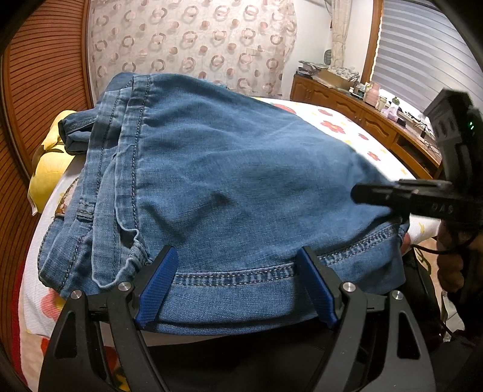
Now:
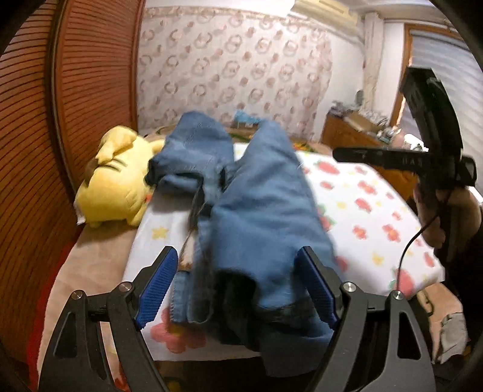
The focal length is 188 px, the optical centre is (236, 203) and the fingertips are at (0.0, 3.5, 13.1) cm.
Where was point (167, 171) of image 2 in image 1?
[72, 128]
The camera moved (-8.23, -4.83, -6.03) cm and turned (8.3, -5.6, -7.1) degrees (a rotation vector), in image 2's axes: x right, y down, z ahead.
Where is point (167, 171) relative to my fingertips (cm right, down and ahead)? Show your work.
Same point in image 1: (72, 128)
Lens distortion: too large to triangulate
Estimated depth ~ 25.0 cm
Right of the camera ~ -9.8 cm
Down from the camera ~ -4.5 cm
From the fingertips = (right, down, depth) - fingertips = (-9.8, -4.5, 25.0) - (0.0, 3.5, 13.1) = (-9.8, -8.0, 11.9) cm
If I closed now, would that point be between the fingertips? no
